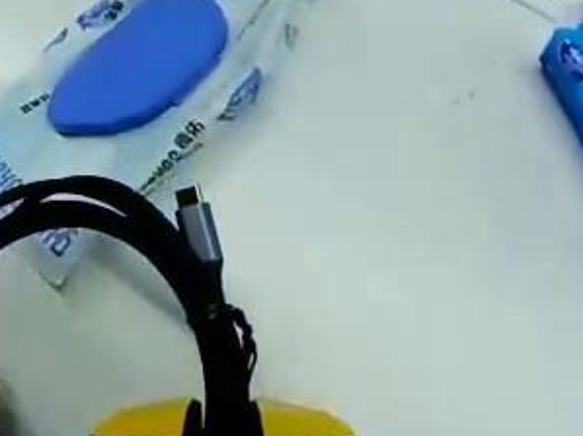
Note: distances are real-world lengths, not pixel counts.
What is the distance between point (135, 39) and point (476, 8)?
0.678 ft

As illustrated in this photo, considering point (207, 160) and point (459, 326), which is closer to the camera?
point (459, 326)

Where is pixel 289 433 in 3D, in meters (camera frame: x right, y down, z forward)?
(0.001, 0.051, 0.088)

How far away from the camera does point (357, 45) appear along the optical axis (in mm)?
206

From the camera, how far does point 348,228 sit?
0.561 feet

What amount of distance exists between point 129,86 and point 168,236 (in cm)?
10.4

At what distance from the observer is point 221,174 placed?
182mm

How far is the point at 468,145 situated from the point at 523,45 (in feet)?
0.304

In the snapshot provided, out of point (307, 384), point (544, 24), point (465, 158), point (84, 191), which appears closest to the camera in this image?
point (84, 191)

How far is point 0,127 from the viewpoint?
0.574 ft

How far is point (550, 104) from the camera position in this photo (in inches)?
7.55

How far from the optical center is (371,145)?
18.4cm

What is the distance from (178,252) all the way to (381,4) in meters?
0.192

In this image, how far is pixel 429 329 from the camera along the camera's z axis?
0.155 metres

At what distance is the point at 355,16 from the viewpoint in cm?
21.4

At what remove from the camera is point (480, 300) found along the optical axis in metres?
0.159

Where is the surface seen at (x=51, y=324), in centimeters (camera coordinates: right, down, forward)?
(-10.6, 4.9, 15.8)

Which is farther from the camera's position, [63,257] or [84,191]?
[63,257]

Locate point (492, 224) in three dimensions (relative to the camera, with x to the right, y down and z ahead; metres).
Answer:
(0.091, 0.003, 0.170)

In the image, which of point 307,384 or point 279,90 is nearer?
point 307,384

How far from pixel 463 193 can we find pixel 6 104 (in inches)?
9.44

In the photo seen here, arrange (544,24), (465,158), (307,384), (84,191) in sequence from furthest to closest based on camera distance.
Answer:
1. (544,24)
2. (465,158)
3. (307,384)
4. (84,191)

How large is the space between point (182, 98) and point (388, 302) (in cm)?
12.6
